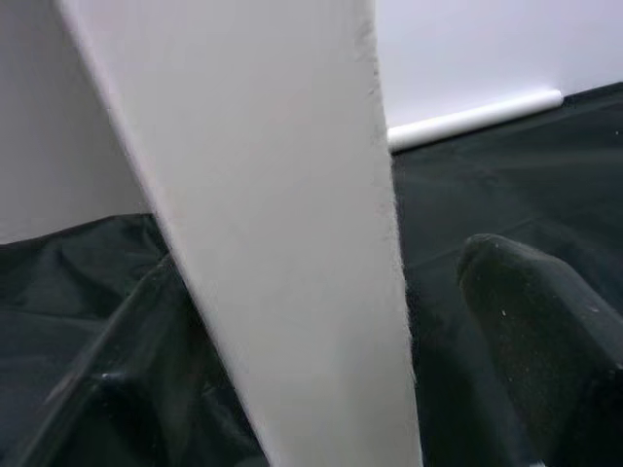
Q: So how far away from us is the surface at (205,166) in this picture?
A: ~2.3 in
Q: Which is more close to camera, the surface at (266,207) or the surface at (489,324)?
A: The surface at (266,207)
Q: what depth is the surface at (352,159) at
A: ~2.3 in
